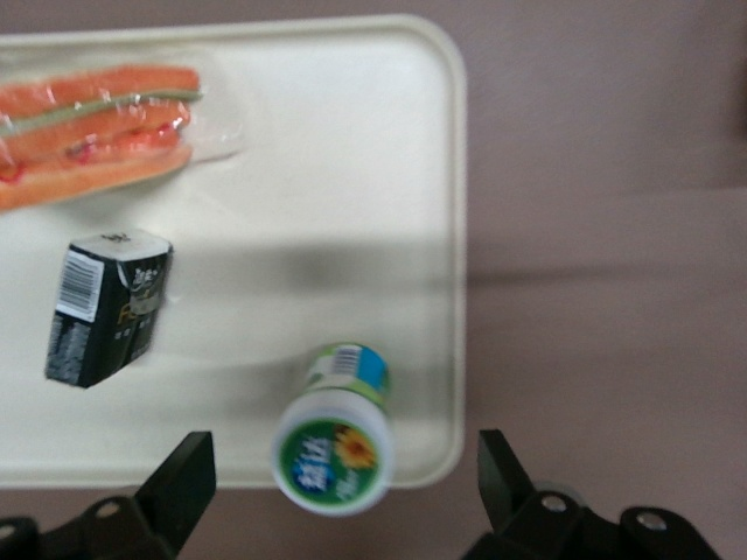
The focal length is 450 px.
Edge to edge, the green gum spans 5 cm.
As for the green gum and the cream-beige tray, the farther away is the cream-beige tray.
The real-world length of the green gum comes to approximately 9 cm.
